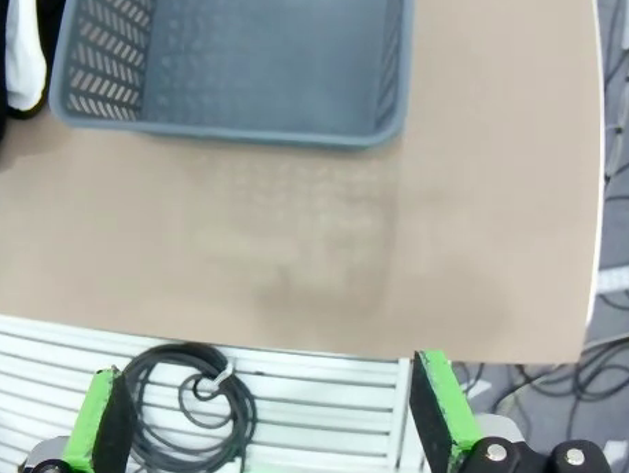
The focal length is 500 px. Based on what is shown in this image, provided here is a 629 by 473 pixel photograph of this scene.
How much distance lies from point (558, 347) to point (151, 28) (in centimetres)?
45.1

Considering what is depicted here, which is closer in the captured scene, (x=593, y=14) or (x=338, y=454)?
(x=593, y=14)

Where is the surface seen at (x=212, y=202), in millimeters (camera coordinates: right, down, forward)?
(-85, -28, 408)

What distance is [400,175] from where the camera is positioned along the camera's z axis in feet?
1.297

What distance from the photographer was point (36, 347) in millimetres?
581

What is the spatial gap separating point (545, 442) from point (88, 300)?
1358 mm

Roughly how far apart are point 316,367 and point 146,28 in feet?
1.304

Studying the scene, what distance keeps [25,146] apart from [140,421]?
360mm

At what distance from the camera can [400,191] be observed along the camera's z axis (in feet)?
1.300

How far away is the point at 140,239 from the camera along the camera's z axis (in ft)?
1.362

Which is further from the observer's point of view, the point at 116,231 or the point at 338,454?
the point at 338,454

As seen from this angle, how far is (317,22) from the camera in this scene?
38.8 cm

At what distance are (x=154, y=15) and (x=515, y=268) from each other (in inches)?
14.91

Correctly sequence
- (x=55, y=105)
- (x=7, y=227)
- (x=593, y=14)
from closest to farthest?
(x=55, y=105) < (x=593, y=14) < (x=7, y=227)

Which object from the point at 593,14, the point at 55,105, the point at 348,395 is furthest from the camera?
the point at 348,395

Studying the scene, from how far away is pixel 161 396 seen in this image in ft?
1.862

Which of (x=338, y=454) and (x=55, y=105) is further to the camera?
(x=338, y=454)

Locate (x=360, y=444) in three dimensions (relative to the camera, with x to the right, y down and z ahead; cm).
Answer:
(5.6, 24.6, 55.8)

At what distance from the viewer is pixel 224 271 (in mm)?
411

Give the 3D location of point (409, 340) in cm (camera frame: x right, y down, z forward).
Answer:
(7.9, 8.5, 40.3)

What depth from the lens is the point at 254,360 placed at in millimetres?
560

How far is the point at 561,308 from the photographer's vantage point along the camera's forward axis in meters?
0.392

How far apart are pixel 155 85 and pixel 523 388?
126.9 cm
